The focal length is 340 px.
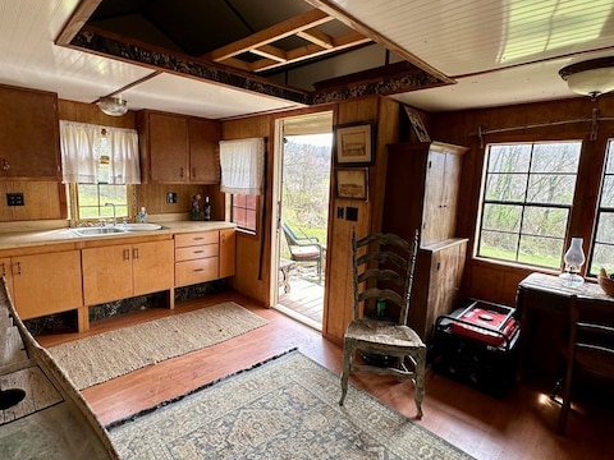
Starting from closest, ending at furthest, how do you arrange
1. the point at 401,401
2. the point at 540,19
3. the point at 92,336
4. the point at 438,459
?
the point at 540,19
the point at 438,459
the point at 401,401
the point at 92,336

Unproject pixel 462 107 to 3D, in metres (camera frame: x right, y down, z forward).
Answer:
(1.41, -1.12, 3.18)

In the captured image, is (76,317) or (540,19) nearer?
(540,19)

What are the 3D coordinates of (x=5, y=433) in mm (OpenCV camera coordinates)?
(-1008, 680, 1074)

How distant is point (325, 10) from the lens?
1.39 metres

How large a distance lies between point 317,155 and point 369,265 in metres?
3.44

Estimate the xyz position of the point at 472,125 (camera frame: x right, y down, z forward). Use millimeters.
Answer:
(1492, -952, 3176)

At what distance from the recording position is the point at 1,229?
3009 mm

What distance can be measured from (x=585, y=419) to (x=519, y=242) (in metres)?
1.34

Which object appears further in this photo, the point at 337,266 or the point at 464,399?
the point at 337,266

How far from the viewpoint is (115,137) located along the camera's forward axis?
3556 mm

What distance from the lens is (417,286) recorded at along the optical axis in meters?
2.83

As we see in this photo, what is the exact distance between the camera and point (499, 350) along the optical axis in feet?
8.29

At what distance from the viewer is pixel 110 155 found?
353cm

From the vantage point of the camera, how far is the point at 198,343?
308cm

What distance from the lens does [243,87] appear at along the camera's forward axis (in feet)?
8.49

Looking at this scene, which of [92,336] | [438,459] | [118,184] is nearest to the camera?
[438,459]

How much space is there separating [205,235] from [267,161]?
1159 mm

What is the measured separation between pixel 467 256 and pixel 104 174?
3798mm

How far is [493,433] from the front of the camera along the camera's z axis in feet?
7.26

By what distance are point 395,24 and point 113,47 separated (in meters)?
1.54

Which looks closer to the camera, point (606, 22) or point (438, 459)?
point (606, 22)

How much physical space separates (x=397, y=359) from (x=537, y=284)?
119cm
